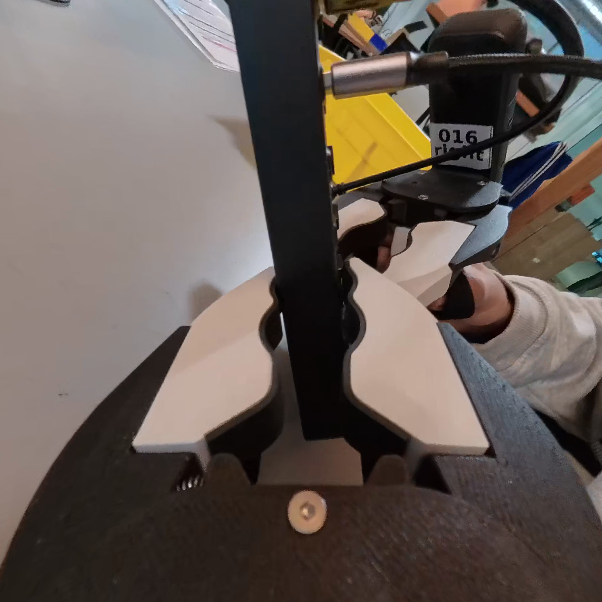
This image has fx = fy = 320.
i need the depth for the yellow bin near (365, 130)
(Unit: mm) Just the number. 392
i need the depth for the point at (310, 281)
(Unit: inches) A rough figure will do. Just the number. 4
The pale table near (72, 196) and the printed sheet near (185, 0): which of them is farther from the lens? printed sheet
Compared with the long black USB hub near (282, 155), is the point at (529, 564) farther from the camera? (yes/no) no
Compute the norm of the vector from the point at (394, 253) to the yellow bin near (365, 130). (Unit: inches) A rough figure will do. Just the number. 10
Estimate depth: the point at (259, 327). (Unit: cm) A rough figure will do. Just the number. 10
